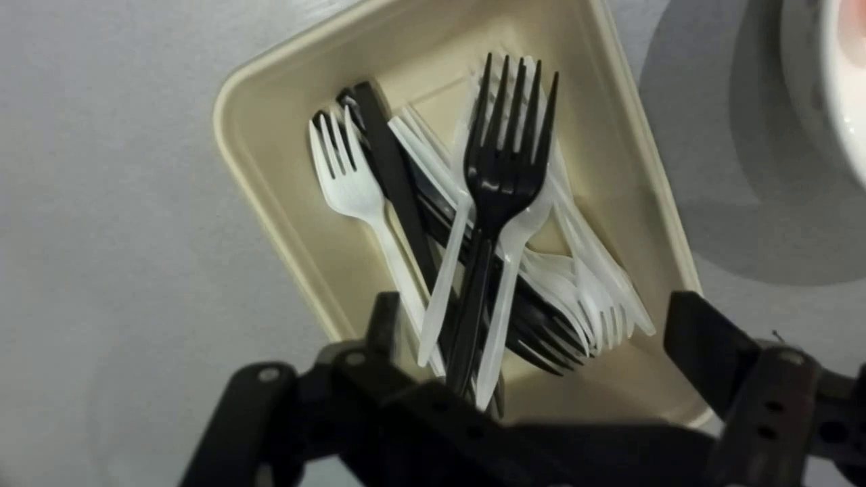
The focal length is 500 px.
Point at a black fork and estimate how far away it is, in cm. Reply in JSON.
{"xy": [503, 171], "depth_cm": 20.3}
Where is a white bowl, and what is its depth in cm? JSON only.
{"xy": [822, 22], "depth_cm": 14.2}
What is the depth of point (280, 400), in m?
0.100
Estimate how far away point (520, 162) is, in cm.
20.2
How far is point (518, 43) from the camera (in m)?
0.205
